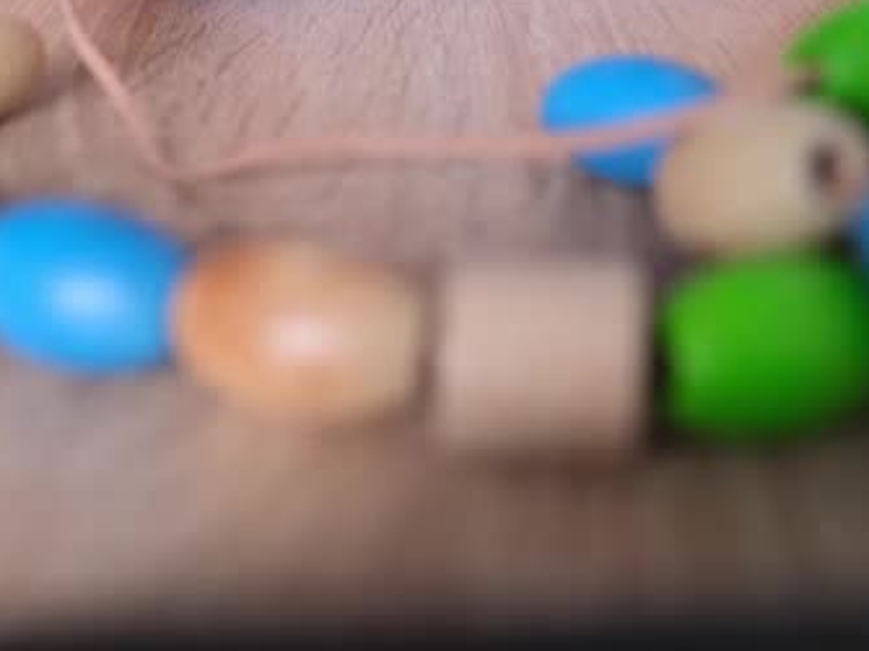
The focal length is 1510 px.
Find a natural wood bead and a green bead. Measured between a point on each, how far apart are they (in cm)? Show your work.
Natural wood bead: at (302, 333), depth: about 16.5 cm
Green bead: at (776, 348), depth: about 15.9 cm
Gap in the image plane: about 5.0 cm
Depth gap = 16.5 - 15.9 = 0.6 cm
Straight-line distance = sqrt(gap in the image plane^2 + depth gap^2) = sqrt(5.0^2 + 0.6^2) = 5.0 cm
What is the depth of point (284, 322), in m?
0.166
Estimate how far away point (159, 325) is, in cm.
17.5
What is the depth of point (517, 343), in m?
0.162
